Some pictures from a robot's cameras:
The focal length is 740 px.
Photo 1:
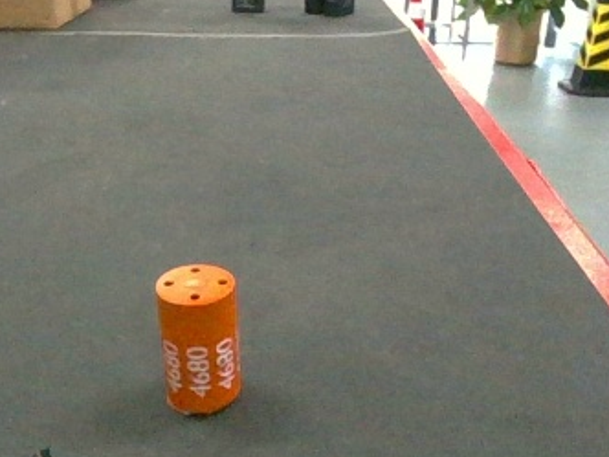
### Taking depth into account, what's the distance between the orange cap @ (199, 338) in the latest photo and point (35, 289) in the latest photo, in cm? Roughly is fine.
approximately 22 cm

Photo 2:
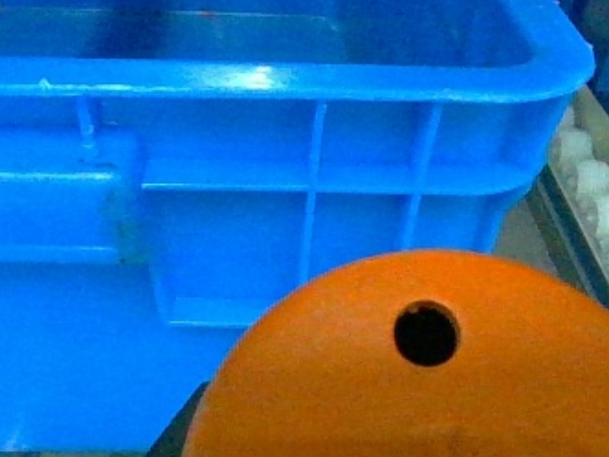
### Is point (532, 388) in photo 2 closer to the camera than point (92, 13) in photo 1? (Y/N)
Y

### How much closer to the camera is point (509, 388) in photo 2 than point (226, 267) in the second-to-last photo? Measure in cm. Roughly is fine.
53 cm

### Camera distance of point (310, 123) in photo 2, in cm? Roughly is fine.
approximately 16 cm

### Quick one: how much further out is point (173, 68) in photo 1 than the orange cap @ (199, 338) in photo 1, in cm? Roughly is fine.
approximately 82 cm

